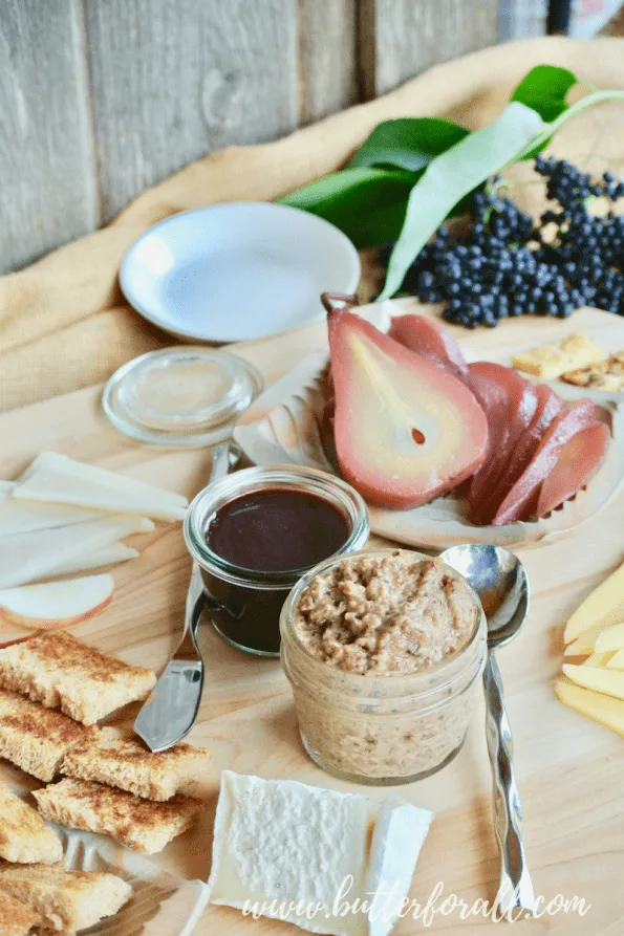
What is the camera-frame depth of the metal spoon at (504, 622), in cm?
73.7
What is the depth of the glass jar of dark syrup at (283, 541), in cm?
76.4
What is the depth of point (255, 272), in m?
1.038
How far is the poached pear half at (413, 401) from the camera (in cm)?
81.5
